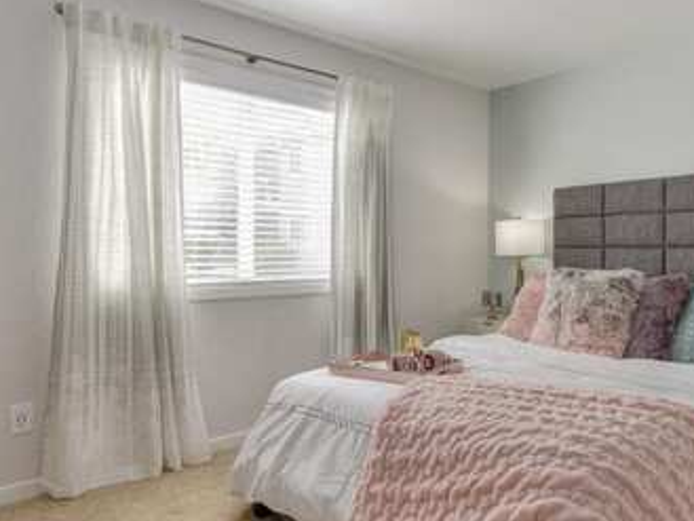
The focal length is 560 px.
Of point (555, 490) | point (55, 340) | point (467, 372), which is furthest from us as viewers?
point (55, 340)

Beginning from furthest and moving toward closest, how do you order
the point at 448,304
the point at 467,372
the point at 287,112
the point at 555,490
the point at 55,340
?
the point at 448,304, the point at 287,112, the point at 55,340, the point at 467,372, the point at 555,490

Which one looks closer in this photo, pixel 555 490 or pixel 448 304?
pixel 555 490

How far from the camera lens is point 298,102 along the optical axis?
3565 mm

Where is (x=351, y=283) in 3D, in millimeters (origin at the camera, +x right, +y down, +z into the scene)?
(65, 146, 3641)

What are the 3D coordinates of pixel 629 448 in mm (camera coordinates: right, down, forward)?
(738, 491, 1353)

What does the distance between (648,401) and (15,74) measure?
2.94 meters

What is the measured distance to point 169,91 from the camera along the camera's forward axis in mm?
3111

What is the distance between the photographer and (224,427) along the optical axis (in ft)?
11.2

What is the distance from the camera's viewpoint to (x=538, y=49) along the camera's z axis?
11.4 feet

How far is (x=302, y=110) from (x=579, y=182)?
1.91m

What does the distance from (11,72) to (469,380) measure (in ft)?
7.90

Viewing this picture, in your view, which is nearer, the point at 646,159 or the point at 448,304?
the point at 646,159

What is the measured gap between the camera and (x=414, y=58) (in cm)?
385

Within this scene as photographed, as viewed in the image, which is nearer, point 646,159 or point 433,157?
point 646,159

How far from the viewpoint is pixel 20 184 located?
287 centimetres

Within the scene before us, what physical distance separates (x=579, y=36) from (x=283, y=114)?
1862 millimetres

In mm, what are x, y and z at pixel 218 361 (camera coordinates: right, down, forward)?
(-668, 565, 3392)

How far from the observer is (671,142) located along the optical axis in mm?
3132

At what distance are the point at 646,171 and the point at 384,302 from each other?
74.4 inches

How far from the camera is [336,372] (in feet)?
7.85

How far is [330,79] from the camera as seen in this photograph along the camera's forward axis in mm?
3637

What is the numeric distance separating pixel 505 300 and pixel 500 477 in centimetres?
300
